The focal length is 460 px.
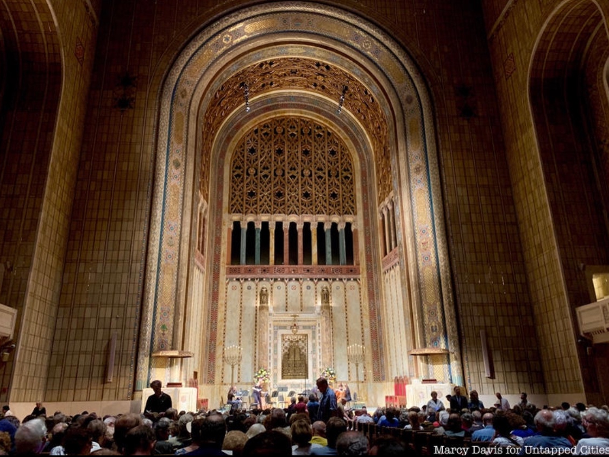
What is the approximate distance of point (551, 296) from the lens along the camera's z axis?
9914mm

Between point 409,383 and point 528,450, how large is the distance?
946 cm

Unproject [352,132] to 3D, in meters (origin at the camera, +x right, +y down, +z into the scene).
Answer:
(1.81, -3.61, 17.39)

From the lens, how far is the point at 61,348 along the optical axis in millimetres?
9540

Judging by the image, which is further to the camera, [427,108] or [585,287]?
[427,108]

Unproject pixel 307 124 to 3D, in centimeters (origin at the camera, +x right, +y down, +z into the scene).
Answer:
(13, -403, 1778)

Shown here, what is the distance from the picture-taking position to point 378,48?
42.0ft

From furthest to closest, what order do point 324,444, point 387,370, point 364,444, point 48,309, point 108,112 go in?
1. point 387,370
2. point 108,112
3. point 48,309
4. point 324,444
5. point 364,444

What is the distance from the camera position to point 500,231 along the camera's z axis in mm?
11109

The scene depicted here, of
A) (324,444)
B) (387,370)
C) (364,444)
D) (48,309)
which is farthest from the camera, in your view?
(387,370)

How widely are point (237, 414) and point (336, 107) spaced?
13.4 m

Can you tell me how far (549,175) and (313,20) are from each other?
749 centimetres

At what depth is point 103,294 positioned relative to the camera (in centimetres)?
998

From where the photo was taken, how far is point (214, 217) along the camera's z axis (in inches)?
632

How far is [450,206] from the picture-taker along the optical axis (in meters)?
11.2

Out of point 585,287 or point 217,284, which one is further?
point 217,284

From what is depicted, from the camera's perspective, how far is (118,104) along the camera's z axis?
450 inches

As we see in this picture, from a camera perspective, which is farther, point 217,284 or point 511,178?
point 217,284

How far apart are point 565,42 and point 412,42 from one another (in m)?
3.83

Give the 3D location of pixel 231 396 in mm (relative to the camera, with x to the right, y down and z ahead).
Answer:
(-1966, 4515, 12352)

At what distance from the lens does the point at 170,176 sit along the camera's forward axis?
36.8 ft

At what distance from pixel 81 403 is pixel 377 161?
1141 cm

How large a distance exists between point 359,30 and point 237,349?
34.1ft
